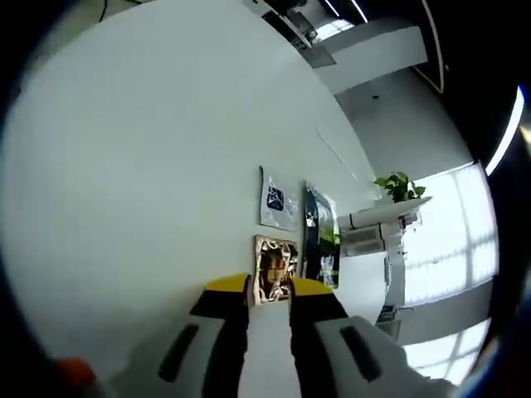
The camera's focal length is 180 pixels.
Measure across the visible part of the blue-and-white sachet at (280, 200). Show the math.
Real size ≈ 6.1 cm
Edges: (280, 228), (281, 175)
Apparent size = √((281 - 280)² + (228 - 175)²) = 53 px
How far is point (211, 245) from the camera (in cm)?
11.8
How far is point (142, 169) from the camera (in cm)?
9.0
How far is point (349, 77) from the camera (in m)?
2.006
